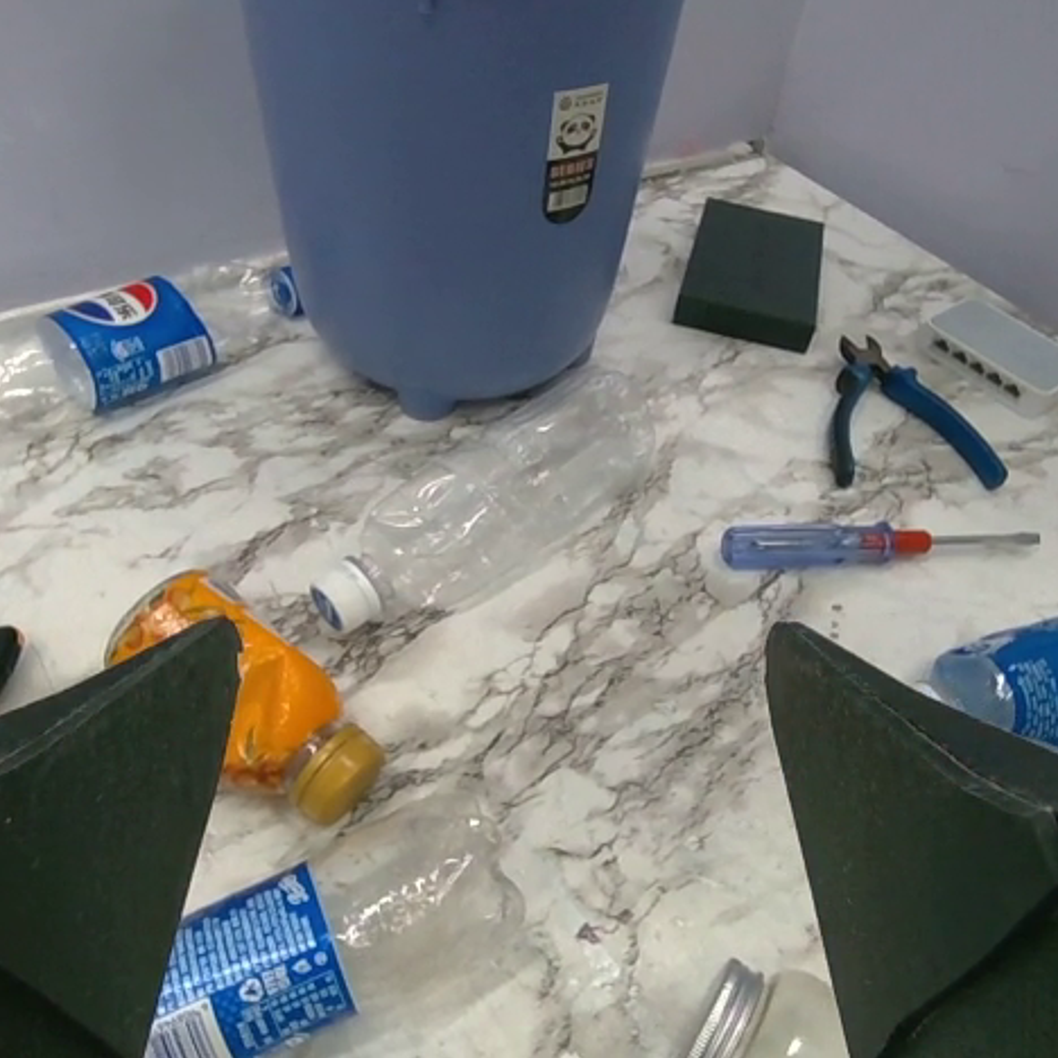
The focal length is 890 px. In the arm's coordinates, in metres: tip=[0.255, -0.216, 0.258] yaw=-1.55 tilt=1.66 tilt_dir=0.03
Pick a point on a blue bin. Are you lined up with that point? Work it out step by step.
Blue bin: at (460, 123)
Where the gripper would land if lowered straight down: (462, 1053)
Offset right in the picture ≈ -0.027 m
Offset up in the picture ≈ 0.319 m
Picture right, in the arm's axes = (cos(yaw), sin(yaw)) = (cos(-1.55), sin(-1.55)) = (0.021, -1.000)
Picture up, in the arm's axes = (-sin(yaw), cos(yaw)) = (1.000, 0.021)
Move = offset right × picture right + offset up × picture up = -0.027 × (0.021, -1.000) + 0.319 × (1.000, 0.021) = (0.318, 0.034) m
New position = tip + move = (0.255, -0.216) + (0.318, 0.034) = (0.573, -0.182) m
Length of the move = √(0.318² + 0.034²) = 0.320 m
Lined up (within 0.02 m)? 0.320 ≥ 0.02, so no
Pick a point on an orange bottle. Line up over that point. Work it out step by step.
Orange bottle: at (290, 744)
Where the gripper would land if lowered straight down: (462, 1053)
Offset right in the picture ≈ -0.076 m
Offset up in the picture ≈ 0.097 m
Picture right, in the arm's axes = (cos(yaw), sin(yaw)) = (cos(-1.55), sin(-1.55)) = (0.021, -1.000)
Picture up, in the arm's axes = (-sin(yaw), cos(yaw)) = (1.000, 0.021)
Move = offset right × picture right + offset up × picture up = -0.076 × (0.021, -1.000) + 0.097 × (1.000, 0.021) = (0.095, 0.078) m
New position = tip + move = (0.255, -0.216) + (0.095, 0.078) = (0.350, -0.138) m
Length of the move = √(0.095² + 0.078²) = 0.123 m
Lined up before the move (within 0.02 m)? 0.123 ≥ 0.02, so no
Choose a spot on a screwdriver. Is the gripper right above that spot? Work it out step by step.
Screwdriver: at (756, 548)
Where the gripper would land if lowered straight down: (462, 1053)
Offset right in the picture ≈ 0.145 m
Offset up in the picture ≈ 0.247 m
Picture right, in the arm's axes = (cos(yaw), sin(yaw)) = (cos(-1.55), sin(-1.55)) = (0.021, -1.000)
Picture up, in the arm's axes = (-sin(yaw), cos(yaw)) = (1.000, 0.021)
Move = offset right × picture right + offset up × picture up = 0.145 × (0.021, -1.000) + 0.247 × (1.000, 0.021) = (0.250, -0.140) m
New position = tip + move = (0.255, -0.216) + (0.250, -0.140) = (0.505, -0.356) m
Length of the move = √(0.250² + (-0.140)²) = 0.287 m
Lined up (within 0.02 m)? 0.287 ≥ 0.02, so no
